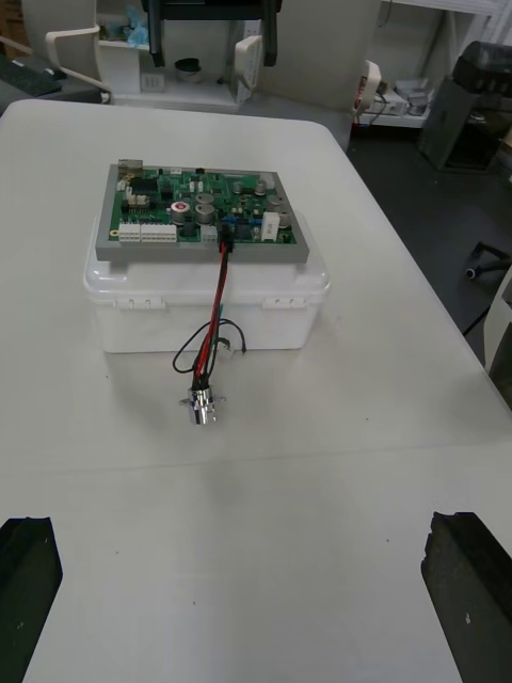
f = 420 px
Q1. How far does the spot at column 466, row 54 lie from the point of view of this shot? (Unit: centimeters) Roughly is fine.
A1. 239 cm

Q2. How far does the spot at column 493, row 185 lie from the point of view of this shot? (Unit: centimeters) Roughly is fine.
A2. 268 cm

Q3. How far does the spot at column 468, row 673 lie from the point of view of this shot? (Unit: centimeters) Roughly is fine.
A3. 9 cm

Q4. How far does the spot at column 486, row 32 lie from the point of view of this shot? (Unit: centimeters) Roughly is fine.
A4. 247 cm

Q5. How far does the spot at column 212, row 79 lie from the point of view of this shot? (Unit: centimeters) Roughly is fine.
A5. 264 cm

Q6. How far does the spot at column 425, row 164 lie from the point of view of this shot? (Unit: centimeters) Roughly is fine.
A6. 276 cm

